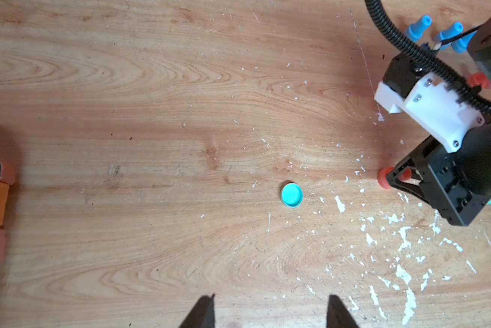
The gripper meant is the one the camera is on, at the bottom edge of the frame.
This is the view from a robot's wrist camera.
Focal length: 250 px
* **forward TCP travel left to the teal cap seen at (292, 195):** 7.4 inches
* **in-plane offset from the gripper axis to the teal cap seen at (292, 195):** right by 1.2 inches, down by 3.0 inches
